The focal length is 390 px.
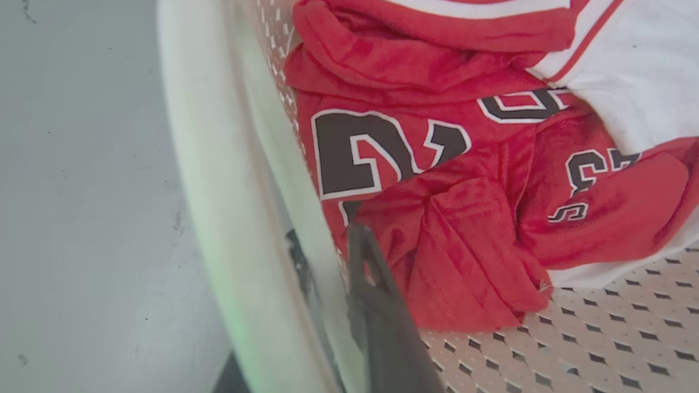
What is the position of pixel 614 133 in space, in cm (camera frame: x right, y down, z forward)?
(14.3, -3.4, 21.0)

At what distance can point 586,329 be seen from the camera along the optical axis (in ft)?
0.628

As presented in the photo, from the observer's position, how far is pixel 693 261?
206 mm

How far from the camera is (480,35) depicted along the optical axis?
202mm

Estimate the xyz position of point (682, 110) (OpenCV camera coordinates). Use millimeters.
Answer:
(187, -49, 216)

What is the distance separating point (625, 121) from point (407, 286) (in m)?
0.149

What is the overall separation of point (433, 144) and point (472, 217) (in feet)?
0.154

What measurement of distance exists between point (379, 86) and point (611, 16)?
0.435ft

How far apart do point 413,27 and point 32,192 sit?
0.813ft

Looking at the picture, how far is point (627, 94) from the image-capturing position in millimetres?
216

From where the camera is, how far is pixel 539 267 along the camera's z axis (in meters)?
0.220

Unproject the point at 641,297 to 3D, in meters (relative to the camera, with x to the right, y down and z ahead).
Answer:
(0.152, 0.053, 0.198)

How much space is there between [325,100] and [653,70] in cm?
18.4

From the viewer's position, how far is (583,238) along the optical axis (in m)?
0.222

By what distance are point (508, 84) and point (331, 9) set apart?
10.4cm

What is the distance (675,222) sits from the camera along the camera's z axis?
21.8 cm

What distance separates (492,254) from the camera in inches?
8.42

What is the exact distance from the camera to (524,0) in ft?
0.661
